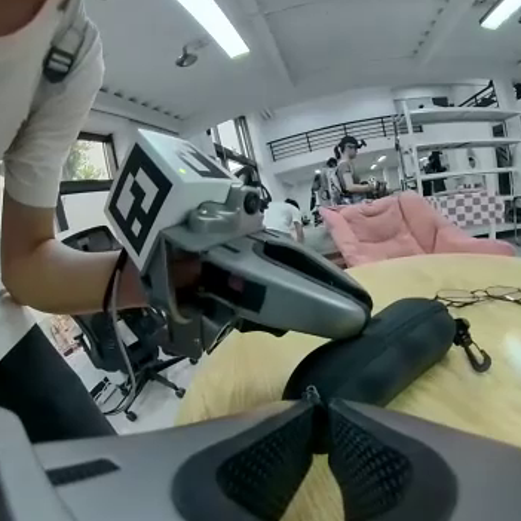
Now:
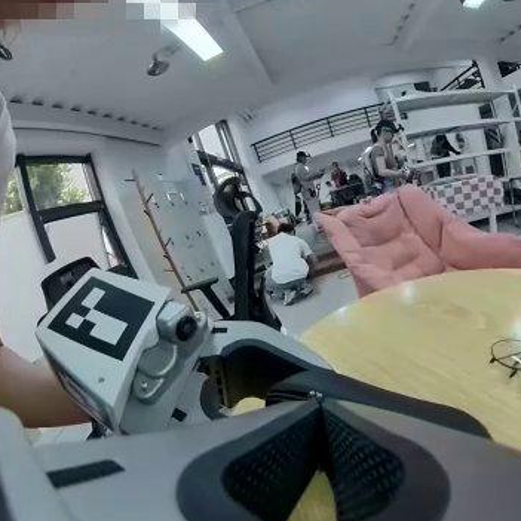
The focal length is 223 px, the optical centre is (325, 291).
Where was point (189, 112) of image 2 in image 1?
[210, 104]
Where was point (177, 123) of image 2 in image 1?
[197, 115]
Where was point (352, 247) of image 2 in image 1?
[350, 239]
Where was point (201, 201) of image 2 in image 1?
hidden
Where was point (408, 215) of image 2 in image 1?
[406, 218]
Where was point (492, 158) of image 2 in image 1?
[500, 176]
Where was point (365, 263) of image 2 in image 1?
[360, 254]
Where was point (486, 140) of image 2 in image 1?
[496, 158]
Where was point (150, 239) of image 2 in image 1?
hidden
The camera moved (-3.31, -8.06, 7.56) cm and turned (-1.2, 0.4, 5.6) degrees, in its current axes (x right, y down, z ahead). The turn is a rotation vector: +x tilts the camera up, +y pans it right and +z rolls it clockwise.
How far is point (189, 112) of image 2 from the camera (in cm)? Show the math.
Match in image 1: (210, 104)
Lens distortion: too large to triangulate
Depth by eye ≈ 242.0 cm
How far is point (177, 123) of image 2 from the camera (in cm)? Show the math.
Match in image 1: (197, 115)
Lens distortion: too large to triangulate
Depth by eye ≈ 256.8 cm
